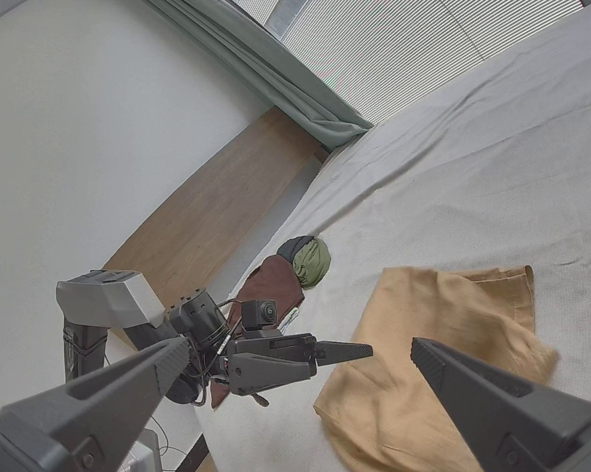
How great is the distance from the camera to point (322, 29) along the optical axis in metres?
0.965

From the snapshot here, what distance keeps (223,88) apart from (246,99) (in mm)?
157

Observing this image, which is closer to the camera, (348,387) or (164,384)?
(164,384)

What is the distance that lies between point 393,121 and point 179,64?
125.3cm

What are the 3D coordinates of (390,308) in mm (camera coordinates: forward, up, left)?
(308, -99, -128)

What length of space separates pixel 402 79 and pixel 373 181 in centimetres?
72.0

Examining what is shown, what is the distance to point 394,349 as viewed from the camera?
0.253 m

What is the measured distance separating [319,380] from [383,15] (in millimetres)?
1342

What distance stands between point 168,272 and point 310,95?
1145 mm

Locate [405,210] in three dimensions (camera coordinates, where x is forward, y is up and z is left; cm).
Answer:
(48.8, 5.3, -23.5)

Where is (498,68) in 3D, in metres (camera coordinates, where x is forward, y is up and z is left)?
(0.524, 0.535, -0.665)

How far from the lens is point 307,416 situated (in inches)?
12.45

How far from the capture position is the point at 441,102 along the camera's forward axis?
0.712m

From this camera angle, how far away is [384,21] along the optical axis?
0.811 m

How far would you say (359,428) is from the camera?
8.09 inches

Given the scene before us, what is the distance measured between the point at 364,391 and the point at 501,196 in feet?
1.116

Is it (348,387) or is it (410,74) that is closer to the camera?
(348,387)

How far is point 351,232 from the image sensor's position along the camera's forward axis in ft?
2.005

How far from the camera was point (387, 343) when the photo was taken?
0.863 feet

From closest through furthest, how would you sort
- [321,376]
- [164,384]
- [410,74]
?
[164,384]
[321,376]
[410,74]

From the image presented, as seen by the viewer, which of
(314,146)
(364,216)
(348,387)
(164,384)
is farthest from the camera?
(314,146)

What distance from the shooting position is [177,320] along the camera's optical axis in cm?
23.9

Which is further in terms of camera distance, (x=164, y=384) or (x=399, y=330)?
(x=399, y=330)
